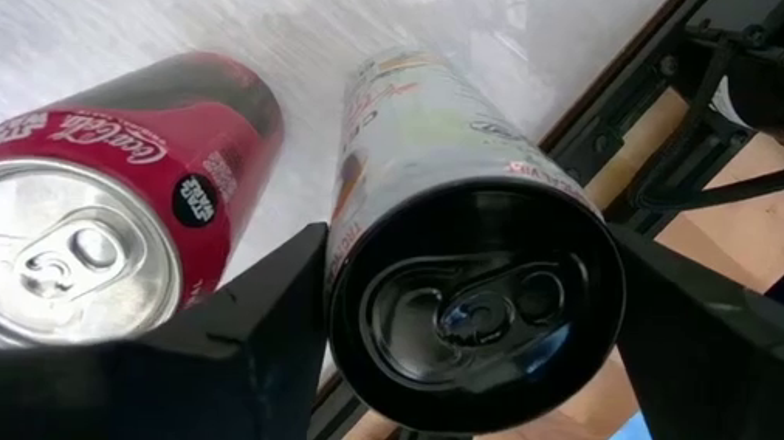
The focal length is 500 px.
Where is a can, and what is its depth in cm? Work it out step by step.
Pixel: (477, 273)
Edges: (331, 230), (621, 263)
Size in the image = √((621 − 331)² + (263 − 230)²) = 292 px
Actual size ≈ 5.3 cm
Depth = focal length × actual size / size in the image = 500 × 5.3 / 292 = 9.1 cm
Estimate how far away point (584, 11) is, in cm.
22.6
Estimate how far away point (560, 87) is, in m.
0.237
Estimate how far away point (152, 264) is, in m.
0.113
